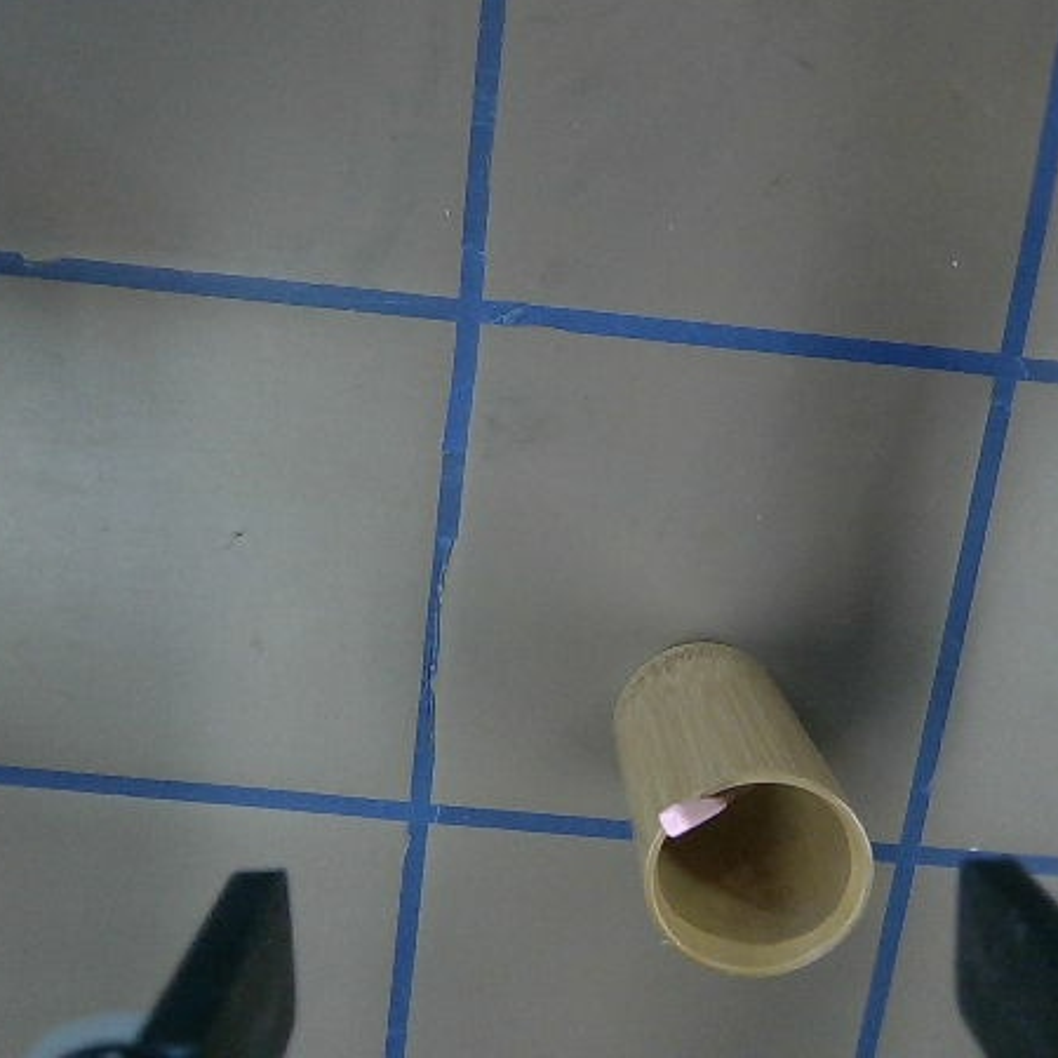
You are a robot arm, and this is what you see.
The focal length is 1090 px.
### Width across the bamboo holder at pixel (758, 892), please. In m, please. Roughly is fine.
0.08 meters

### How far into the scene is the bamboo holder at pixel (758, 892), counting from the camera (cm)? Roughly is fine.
44 centimeters

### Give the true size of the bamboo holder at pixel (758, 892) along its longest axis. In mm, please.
140 millimeters

